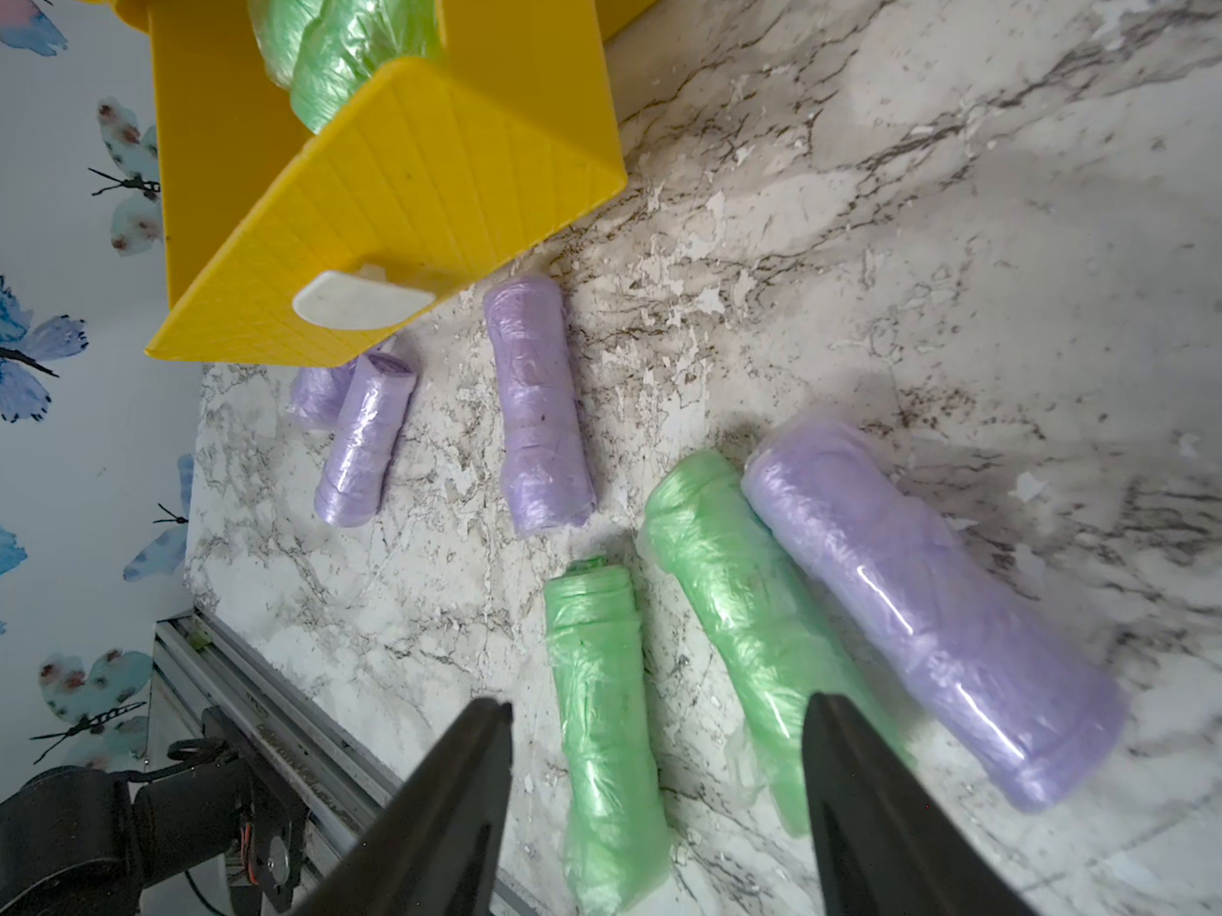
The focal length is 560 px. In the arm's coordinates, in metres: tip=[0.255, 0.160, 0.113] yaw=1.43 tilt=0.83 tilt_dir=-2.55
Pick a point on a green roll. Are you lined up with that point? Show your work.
Green roll: pixel (618, 835)
Going straight down, the gripper lands at: (817, 630)
Error right in the picture ≈ -0.072 m
Error up in the picture ≈ -0.076 m
Picture right, in the arm's axes = (cos(yaw), sin(yaw)) = (cos(1.43), sin(1.43)) = (0.140, 0.990)
Picture up, in the arm's axes = (-sin(yaw), cos(yaw)) = (-0.990, 0.140)
Move = error right * picture right + error up * picture up = -0.072 * (0.140, 0.990) + (-0.076) * (-0.990, 0.140) = (0.065, -0.082) m
Goal = tip + move = (0.255, 0.160) + (0.065, -0.082) = (0.320, 0.078) m
Length of the move = sqrt(0.065^2 + (-0.082)^2) = 0.105 m
Lined up (within 0.02 m)? 0.105 >= 0.02, so no
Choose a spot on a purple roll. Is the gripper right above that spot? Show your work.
Purple roll: pixel (1036, 711)
Going straight down, the gripper lands at: (817, 630)
Error right in the picture ≈ 0.054 m
Error up in the picture ≈ -0.008 m
Picture right, in the arm's axes = (cos(yaw), sin(yaw)) = (cos(1.43), sin(1.43)) = (0.140, 0.990)
Picture up, in the arm's axes = (-sin(yaw), cos(yaw)) = (-0.990, 0.140)
Move = error right * picture right + error up * picture up = 0.054 * (0.140, 0.990) + (-0.008) * (-0.990, 0.140) = (0.015, 0.052) m
Goal = tip + move = (0.255, 0.160) + (0.015, 0.052) = (0.270, 0.212) m
Length of the move = sqrt(0.015^2 + 0.052^2) = 0.054 m
Lined up (within 0.02 m)? 0.054 >= 0.02, so no
